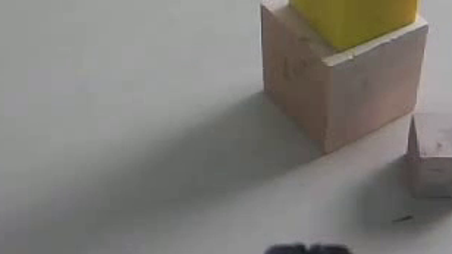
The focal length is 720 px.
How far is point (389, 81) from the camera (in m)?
0.478
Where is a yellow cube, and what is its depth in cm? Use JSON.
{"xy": [357, 0], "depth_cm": 42.1}
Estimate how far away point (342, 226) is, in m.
0.446
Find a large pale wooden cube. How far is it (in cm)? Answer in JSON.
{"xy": [341, 96], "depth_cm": 45.6}
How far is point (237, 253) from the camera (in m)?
0.430
